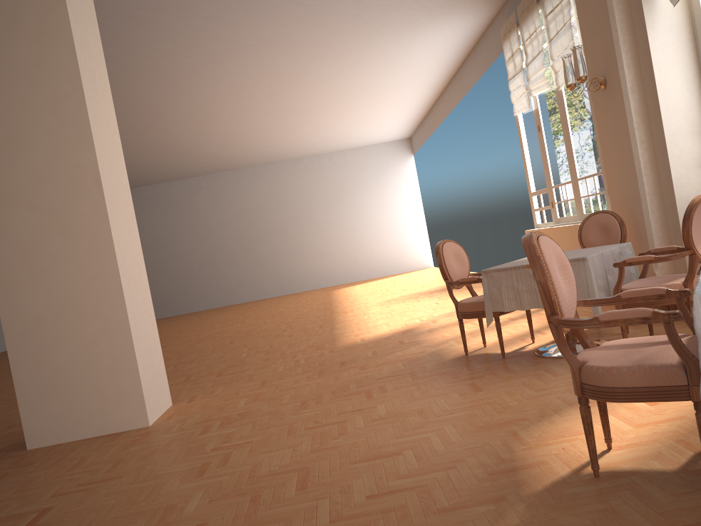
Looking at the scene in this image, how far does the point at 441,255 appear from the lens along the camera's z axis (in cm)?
499

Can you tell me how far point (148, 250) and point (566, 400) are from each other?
17.3 metres

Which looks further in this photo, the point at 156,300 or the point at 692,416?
the point at 156,300

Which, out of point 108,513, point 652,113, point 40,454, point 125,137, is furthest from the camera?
point 125,137

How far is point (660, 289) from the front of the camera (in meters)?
2.48

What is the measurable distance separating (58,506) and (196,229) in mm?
16410

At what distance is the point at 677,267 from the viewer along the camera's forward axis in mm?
4870

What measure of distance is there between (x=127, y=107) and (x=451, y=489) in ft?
31.9

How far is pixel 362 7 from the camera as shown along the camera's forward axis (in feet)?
26.6

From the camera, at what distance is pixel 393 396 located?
13.5ft

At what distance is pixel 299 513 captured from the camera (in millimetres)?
2501

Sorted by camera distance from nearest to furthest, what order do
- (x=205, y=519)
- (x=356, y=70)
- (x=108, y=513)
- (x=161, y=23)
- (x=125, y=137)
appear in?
1. (x=205, y=519)
2. (x=108, y=513)
3. (x=161, y=23)
4. (x=356, y=70)
5. (x=125, y=137)

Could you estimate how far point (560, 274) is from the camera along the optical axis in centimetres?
245

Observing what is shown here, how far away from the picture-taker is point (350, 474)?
2833mm

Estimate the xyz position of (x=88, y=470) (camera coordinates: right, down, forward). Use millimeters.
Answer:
(-1535, 1217, 3697)

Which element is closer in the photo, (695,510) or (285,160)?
(695,510)

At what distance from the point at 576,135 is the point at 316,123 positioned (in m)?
8.37

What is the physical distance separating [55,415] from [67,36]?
8.90 ft

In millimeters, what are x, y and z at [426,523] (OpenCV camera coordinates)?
(265, 912, 2208)

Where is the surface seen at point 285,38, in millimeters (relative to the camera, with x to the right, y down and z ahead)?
(-892, -3078, 8719)

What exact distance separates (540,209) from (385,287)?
5.96 meters

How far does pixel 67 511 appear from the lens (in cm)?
304

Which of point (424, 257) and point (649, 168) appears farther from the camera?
point (424, 257)
